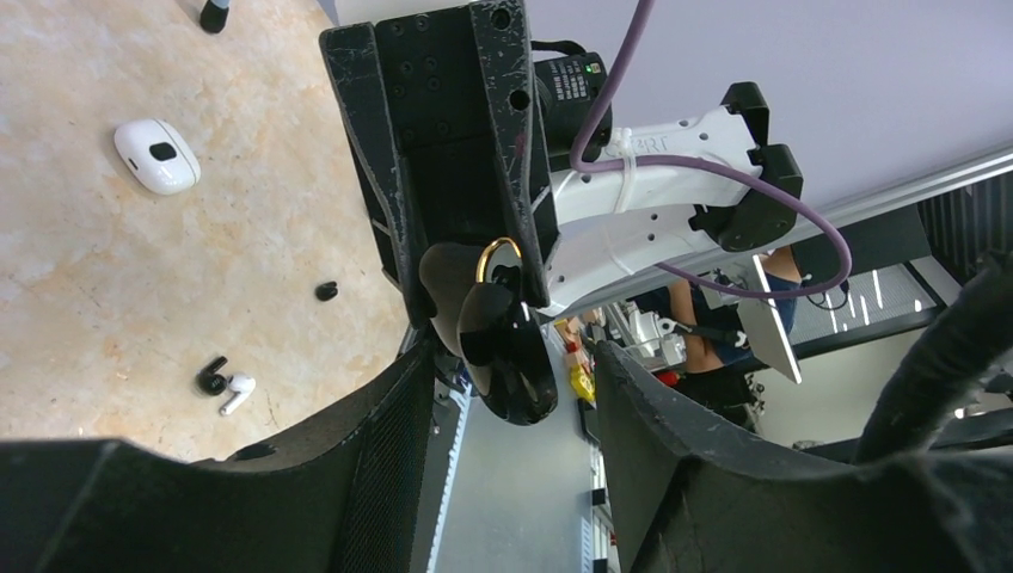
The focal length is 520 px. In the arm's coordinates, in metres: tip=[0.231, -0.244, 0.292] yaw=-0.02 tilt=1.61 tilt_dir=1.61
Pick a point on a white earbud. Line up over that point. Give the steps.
White earbud: at (240, 382)
Spot straight below the gripper: (41, 533)
Offset right in the image ≈ 0.058 m
Offset up in the image ≈ 0.118 m
Image right, in the arm's axes = (cos(yaw), sin(yaw)) = (cos(-0.02), sin(-0.02)) = (1.000, -0.020)
Image up, in the arm's axes = (-sin(yaw), cos(yaw)) = (0.020, 1.000)
Move = offset right · image right + offset up · image up = 0.058 · (1.000, -0.020) + 0.118 · (0.020, 1.000) = (0.060, 0.117) m
Target = tip + move = (0.231, -0.244) + (0.060, 0.117) = (0.291, -0.127) m
Length of the move = √(0.060² + 0.117²) = 0.131 m
Lined up already (within 0.02 m)? 0.131 ≥ 0.02, so no
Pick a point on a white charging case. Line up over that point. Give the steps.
White charging case: at (157, 154)
Spot straight below the gripper: (41, 533)
Offset right in the image ≈ -0.074 m (measured parallel to the ground, though from here the point appears right of the landing spot)
Offset up in the image ≈ 0.223 m
Image right, in the arm's axes = (cos(yaw), sin(yaw)) = (cos(-0.02), sin(-0.02)) = (1.000, -0.020)
Image up, in the arm's axes = (-sin(yaw), cos(yaw)) = (0.020, 1.000)
Move = offset right · image right + offset up · image up = -0.074 · (1.000, -0.020) + 0.223 · (0.020, 1.000) = (-0.070, 0.224) m
Target = tip + move = (0.231, -0.244) + (-0.070, 0.224) = (0.161, -0.020) m
Length of the move = √((-0.070)² + 0.224²) = 0.235 m
Lined up already (within 0.02 m)? 0.235 ≥ 0.02, so no
